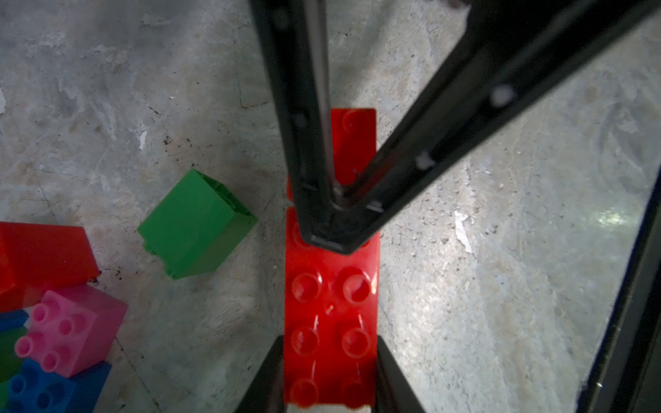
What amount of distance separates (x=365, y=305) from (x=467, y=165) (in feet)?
0.349

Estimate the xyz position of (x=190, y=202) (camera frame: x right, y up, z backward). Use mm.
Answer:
(-64, 4, -109)

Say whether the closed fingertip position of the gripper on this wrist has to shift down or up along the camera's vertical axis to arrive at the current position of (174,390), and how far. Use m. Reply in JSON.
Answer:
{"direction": "down", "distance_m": 0.045}

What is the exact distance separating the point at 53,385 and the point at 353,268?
15.6 centimetres

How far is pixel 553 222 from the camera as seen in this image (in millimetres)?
130

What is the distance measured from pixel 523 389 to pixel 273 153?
18.5cm

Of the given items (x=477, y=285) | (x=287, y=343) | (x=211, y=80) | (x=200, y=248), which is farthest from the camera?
(x=211, y=80)

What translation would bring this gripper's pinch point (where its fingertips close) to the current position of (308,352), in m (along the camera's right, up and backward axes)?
(-0.006, 0.006, 0.018)

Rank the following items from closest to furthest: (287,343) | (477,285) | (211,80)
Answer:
(287,343), (477,285), (211,80)

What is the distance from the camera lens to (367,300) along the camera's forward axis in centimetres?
7.8

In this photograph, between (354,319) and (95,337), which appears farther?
(95,337)

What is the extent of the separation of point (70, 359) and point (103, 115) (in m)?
0.135

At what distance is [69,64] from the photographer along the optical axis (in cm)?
16.0

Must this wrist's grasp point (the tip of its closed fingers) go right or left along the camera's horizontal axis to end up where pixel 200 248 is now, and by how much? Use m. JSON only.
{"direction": "left", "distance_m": 0.058}

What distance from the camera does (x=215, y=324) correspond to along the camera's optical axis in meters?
0.134

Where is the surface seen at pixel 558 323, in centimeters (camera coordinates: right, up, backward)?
(12.5, -5.7, -12.4)

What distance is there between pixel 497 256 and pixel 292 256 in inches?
4.70

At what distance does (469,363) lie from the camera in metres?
0.125

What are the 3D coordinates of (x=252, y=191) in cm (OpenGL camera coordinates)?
(-4.5, 1.1, -14.2)

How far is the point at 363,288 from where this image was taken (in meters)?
0.079

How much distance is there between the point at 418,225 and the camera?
134 mm

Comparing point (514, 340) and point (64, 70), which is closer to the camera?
point (514, 340)

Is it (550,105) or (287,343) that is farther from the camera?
(550,105)

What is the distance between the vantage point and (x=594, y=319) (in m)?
0.123

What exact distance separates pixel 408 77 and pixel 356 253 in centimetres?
12.1

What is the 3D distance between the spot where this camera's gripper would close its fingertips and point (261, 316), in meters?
0.054

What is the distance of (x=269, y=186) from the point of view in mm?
142
